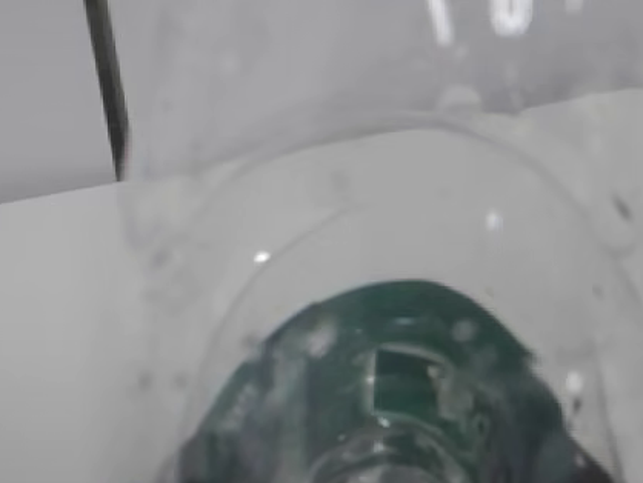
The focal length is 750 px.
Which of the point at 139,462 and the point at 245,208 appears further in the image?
the point at 245,208

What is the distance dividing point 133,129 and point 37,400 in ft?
0.42

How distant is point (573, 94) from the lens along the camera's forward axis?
35.8cm

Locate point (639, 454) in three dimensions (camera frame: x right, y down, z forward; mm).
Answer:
(79, 53, 185)

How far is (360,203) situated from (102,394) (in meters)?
0.12

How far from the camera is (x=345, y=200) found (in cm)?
27.6

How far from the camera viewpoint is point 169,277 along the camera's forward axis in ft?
0.79

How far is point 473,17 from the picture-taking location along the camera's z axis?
12.93 inches

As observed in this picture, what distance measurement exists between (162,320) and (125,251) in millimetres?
39

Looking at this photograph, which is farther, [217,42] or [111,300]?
[217,42]

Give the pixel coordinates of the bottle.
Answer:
(402, 348)

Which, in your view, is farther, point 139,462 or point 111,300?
point 111,300

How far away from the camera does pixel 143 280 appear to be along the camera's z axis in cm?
24.0

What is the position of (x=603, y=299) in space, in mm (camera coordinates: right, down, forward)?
(90, 18, 236)

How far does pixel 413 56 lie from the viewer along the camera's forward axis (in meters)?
0.33

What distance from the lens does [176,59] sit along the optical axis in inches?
11.26

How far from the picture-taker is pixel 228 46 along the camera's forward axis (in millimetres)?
290

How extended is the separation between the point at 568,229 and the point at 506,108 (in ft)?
0.33
